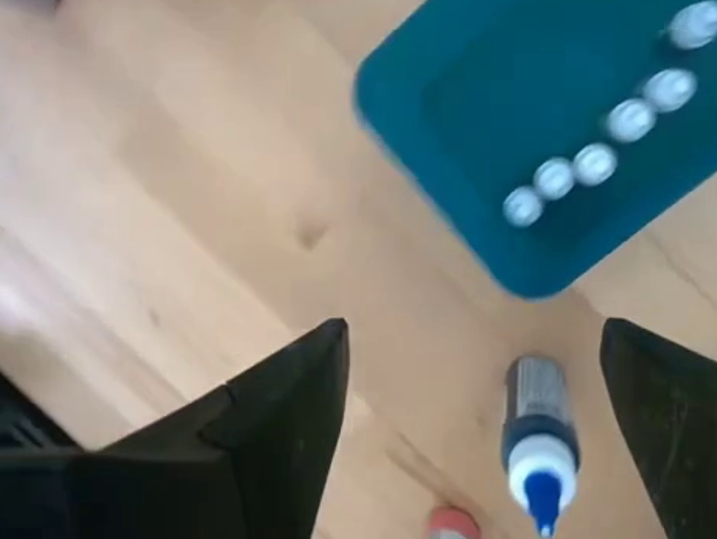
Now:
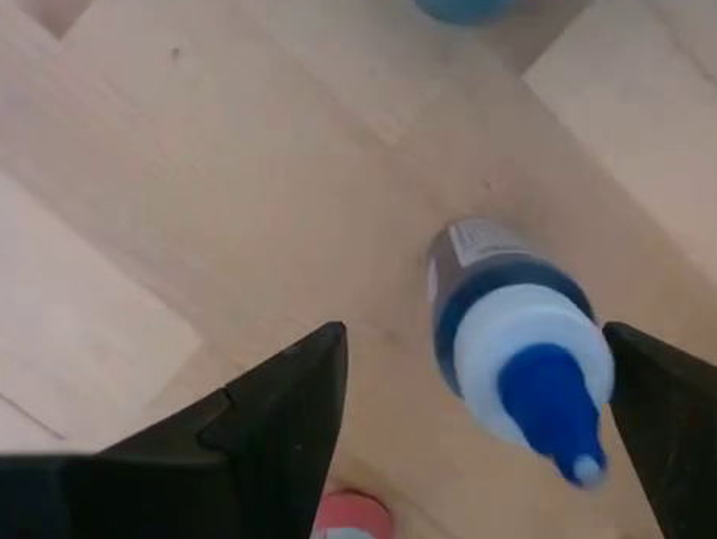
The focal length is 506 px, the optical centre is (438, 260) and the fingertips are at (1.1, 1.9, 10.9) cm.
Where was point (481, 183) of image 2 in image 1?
[540, 335]
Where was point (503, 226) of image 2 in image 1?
[550, 364]
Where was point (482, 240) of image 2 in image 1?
[531, 394]
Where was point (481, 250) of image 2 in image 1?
[528, 404]
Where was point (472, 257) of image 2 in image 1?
[523, 408]
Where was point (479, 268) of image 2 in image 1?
[525, 419]
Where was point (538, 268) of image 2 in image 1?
[556, 425]
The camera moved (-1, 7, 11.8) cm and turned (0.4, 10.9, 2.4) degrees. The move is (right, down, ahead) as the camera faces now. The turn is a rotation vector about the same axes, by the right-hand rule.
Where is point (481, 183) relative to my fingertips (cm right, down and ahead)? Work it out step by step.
Same point in image 1: (540, 335)
Lens distortion: small
With the camera's turn undone = (540, 335) rotated by (-0.4, -10.9, -2.4) degrees = (446, 335)
Shift in y = 335 - 183 = 152 px
Pixels from centre = 335 - 260 = 75 px
Depth = (focal length × move down - pixels from centre × move ahead) / shift = (506 × 7 - 75 × 11.8) / 152 = (3542 - 885) / 152 = 2657 / 152 = 17.5 cm
Right of the camera = (x - centre x) × depth / focal length = (481 - 438) × 17.5 / 506 = 1.5 cm
Down from the camera = (y - centre y) × depth / focal length = (183 - 260) × 17.5 / 506 = -2.7 cm
Offset = (right, down, depth) - fingertips = (1.5, -2.7, 17.5) - (1.1, 1.9, 10.9) = (0.4, -4.6, 6.6) cm
Between the fingers? no
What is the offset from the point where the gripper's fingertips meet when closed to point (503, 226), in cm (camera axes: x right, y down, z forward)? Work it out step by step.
Same point in image 1: (550, 364)
Lens distortion: small
With the camera's turn undone = (550, 364) rotated by (-0.4, -10.9, -2.4) degrees = (456, 362)
Shift in y = 362 - 226 = 136 px
Pixels from centre = 362 - 260 = 102 px
Depth = (focal length × move down - pixels from centre × move ahead) / shift = (506 × 7 - 102 × 11.8) / 136 = (3542 - 1203.6) / 136 = 2338.4 / 136 = 17.2 cm
Right of the camera = (x - centre x) × depth / focal length = (503 - 438) × 17.2 / 506 = 2.2 cm
Down from the camera = (y - centre y) × depth / focal length = (226 - 260) × 17.2 / 506 = -1.2 cm
Offset = (right, down, depth) - fingertips = (2.2, -1.2, 17.2) - (1.1, 1.9, 10.9) = (1.1, -3.1, 6.3) cm
Between the fingers? no
